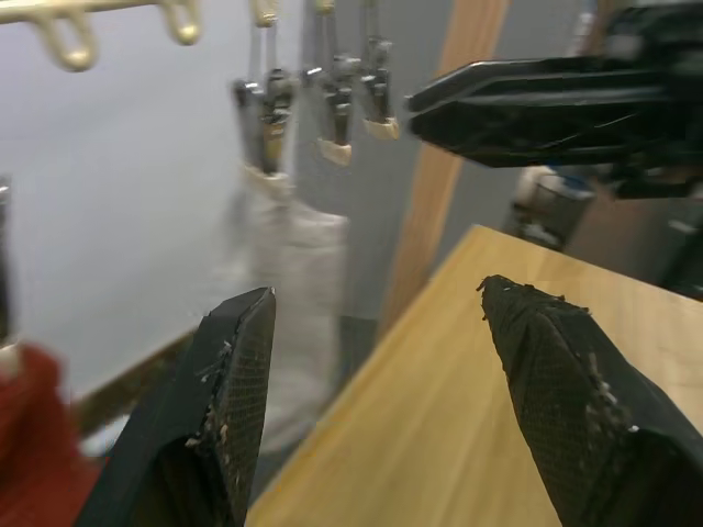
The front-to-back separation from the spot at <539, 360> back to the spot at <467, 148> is 0.052m.
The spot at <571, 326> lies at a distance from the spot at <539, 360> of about 0.008m.
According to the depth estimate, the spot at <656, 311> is 0.472m from the camera.
